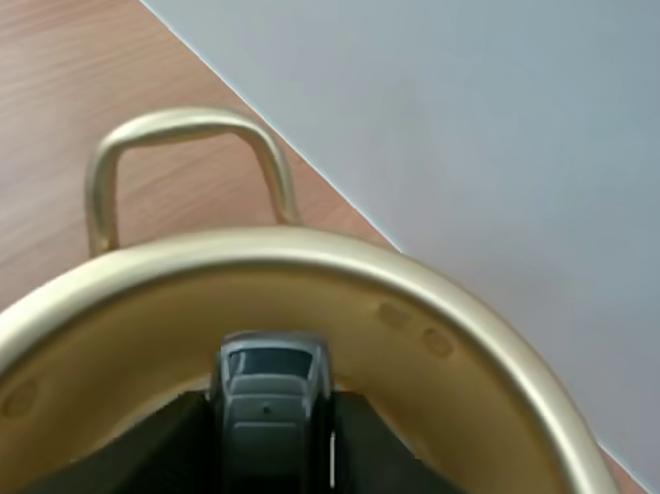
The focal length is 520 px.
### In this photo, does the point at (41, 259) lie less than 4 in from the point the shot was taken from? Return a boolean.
False

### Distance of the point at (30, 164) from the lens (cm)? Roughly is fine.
22 cm.

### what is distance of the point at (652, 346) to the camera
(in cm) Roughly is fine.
16 cm.

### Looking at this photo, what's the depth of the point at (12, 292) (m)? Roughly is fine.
0.19 m.

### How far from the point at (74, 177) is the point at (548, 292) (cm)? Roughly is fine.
20 cm.

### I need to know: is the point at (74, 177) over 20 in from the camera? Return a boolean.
False

